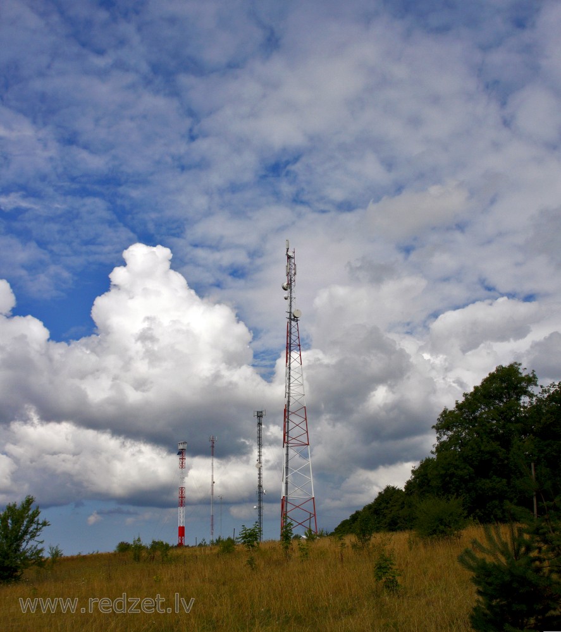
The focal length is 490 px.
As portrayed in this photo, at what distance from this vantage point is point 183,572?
576 inches

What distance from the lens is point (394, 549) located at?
55.7ft

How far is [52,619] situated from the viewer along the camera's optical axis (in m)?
9.48

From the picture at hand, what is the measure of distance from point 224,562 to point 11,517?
929 centimetres

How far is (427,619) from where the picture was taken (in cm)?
852

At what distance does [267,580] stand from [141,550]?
11.6 metres

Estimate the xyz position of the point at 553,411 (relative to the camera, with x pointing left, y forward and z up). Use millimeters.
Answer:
(-19234, 34344, -6745)

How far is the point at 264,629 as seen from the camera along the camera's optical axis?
8.32 metres

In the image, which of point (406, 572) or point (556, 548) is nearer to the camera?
point (556, 548)

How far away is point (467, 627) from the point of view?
7.83 meters

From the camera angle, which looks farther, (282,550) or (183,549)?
(183,549)

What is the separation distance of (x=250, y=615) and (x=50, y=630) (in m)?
3.57

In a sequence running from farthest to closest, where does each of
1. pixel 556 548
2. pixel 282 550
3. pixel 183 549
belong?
pixel 183 549 > pixel 282 550 > pixel 556 548

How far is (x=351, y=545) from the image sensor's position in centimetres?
1834

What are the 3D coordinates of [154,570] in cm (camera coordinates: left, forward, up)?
(416, 1614, -842)

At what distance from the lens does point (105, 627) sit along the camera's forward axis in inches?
343

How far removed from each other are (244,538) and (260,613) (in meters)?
7.10

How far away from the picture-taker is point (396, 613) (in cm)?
913

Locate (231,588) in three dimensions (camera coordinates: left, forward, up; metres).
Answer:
(1.15, 11.50, -6.43)

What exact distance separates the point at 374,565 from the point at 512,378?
28798 mm

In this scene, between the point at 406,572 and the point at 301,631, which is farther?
the point at 406,572

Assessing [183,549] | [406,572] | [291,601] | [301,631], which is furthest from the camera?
[183,549]

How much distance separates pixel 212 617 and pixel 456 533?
1257 cm
